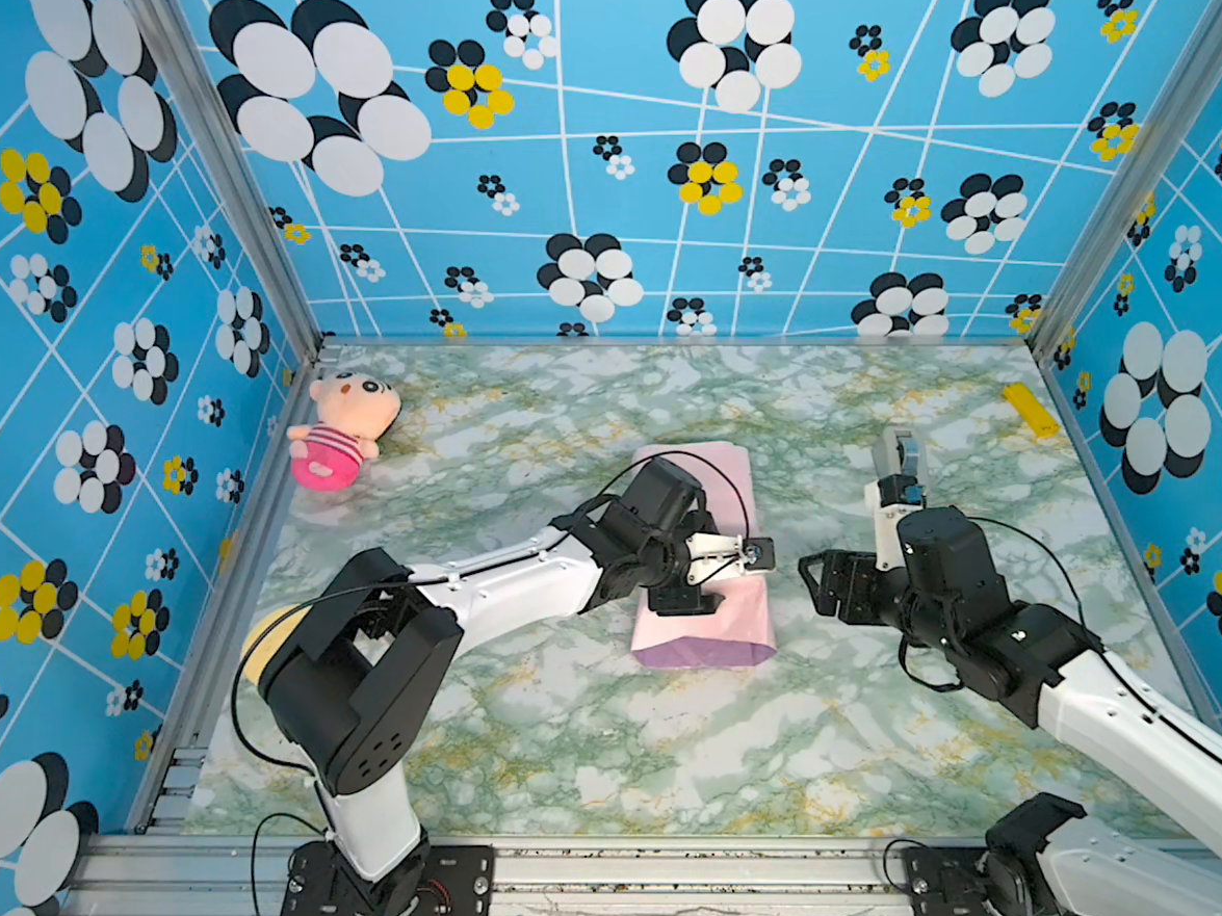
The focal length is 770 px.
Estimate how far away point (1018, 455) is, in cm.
108.4
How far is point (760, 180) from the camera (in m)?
1.059
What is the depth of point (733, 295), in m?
1.212
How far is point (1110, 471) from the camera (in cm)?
110.0
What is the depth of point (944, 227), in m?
1.113
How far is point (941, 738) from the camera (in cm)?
84.4
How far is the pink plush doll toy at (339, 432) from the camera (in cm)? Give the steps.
Opposite edges: (310, 490), (368, 373)
Real size ≈ 17.5 cm
Size in pixels = sqrt((368 - 310)^2 + (490 - 373)^2) = 131 px
Distance from the camera = focal length * real size / size in pixels = 770 * 17.5 / 131 = 102.9 cm
